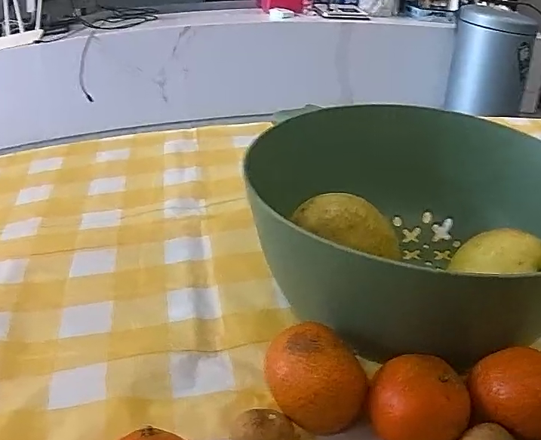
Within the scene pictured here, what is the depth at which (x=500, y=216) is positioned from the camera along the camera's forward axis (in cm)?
34.4

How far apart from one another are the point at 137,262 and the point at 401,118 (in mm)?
192

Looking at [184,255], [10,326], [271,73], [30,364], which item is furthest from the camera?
[271,73]

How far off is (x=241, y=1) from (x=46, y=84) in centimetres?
71.4

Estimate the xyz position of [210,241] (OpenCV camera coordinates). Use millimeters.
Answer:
(-39, 13, 366)

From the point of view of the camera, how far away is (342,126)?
35.3 cm

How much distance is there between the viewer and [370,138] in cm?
36.1

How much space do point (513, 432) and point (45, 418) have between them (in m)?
0.210

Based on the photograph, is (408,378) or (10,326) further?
(10,326)

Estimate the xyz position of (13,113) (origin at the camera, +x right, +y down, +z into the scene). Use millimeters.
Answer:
(-790, -346, 1571)

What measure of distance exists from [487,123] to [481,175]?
0.035 m

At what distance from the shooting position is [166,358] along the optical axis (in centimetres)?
27.2

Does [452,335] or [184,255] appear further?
[184,255]

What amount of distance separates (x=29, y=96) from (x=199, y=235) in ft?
4.681

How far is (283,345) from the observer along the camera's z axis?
22.4cm

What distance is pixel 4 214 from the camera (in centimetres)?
41.0

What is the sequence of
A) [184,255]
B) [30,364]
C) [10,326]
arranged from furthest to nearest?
1. [184,255]
2. [10,326]
3. [30,364]

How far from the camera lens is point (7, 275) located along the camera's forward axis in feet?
1.113

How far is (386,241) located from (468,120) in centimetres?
12.7

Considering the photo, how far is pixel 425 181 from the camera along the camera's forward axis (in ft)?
1.211

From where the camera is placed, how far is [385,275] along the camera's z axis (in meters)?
0.207

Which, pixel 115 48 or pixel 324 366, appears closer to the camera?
pixel 324 366

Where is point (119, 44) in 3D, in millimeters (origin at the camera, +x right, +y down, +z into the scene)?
(-454, -519, 1557)
